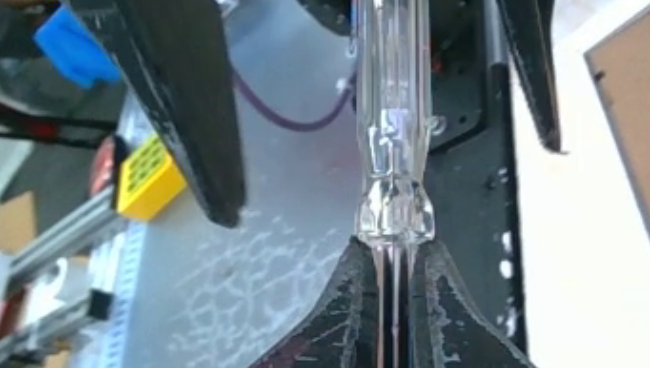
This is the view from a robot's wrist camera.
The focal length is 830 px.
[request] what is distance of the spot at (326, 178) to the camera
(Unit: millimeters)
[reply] 645 millimeters
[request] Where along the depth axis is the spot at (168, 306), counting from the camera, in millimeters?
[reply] 771 millimeters
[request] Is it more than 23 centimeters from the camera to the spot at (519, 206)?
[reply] yes
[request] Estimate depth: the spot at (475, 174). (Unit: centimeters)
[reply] 51.7 centimeters
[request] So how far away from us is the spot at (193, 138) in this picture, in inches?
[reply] 7.1 inches
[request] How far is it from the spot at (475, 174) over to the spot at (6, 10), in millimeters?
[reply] 2870 millimeters
